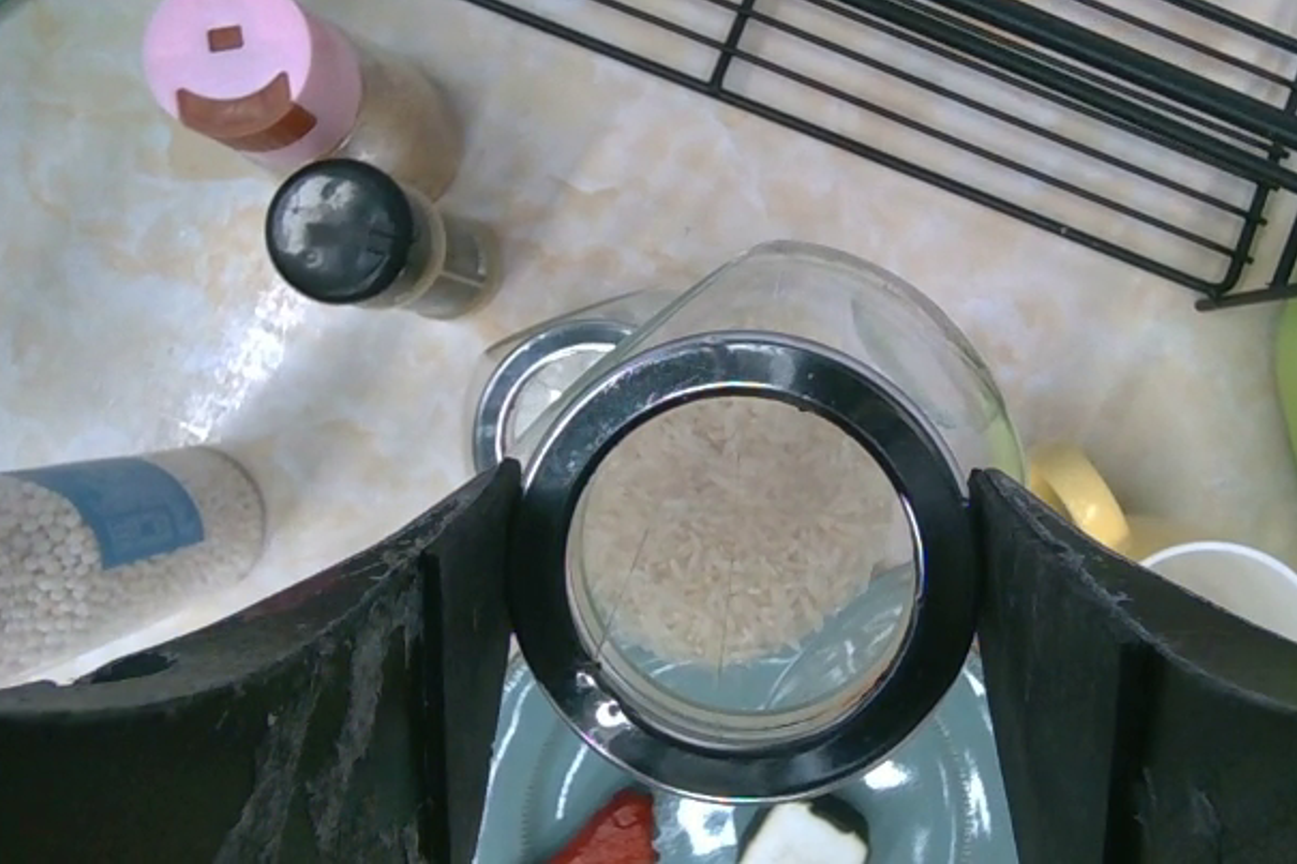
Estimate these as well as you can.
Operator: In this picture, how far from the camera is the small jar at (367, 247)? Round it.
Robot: 25 cm
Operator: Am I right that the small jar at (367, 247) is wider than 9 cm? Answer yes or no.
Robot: no
